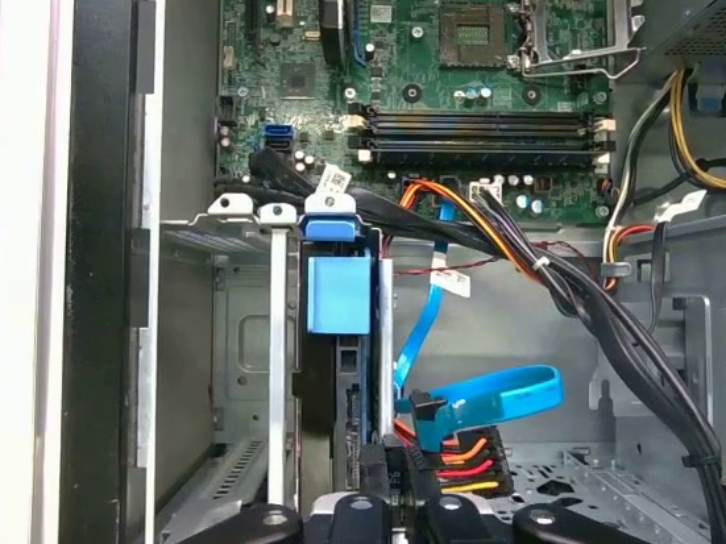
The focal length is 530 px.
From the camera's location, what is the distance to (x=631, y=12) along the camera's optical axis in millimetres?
301

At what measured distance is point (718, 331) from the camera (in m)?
0.181

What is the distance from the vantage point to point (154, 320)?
0.555 ft

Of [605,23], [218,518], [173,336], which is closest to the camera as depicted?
[218,518]

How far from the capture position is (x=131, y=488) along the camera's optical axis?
0.165 meters

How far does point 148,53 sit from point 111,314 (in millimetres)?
85

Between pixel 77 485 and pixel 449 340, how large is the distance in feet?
0.754

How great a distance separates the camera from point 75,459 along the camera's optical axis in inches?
6.27

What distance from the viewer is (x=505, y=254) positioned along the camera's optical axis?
26.9 centimetres

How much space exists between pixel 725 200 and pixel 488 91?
14.9cm

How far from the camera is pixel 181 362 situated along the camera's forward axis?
0.860 ft

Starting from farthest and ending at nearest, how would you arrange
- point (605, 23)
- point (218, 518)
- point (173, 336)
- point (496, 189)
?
1. point (605, 23)
2. point (496, 189)
3. point (173, 336)
4. point (218, 518)

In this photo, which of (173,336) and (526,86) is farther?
(526,86)

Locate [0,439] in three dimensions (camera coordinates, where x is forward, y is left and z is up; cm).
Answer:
(33.2, 23.2, -10.7)

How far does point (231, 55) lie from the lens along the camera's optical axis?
321 mm

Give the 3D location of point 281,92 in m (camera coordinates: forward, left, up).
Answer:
(0.323, 0.051, 0.111)

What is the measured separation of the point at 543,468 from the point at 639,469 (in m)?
0.053

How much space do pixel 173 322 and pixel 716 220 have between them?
9.82 inches

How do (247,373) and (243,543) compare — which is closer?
(243,543)

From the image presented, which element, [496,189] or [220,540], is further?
[496,189]

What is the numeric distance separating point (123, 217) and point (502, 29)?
26.6 centimetres

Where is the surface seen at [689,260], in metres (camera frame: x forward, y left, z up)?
(0.247, -0.156, 0.006)

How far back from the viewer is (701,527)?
0.762ft
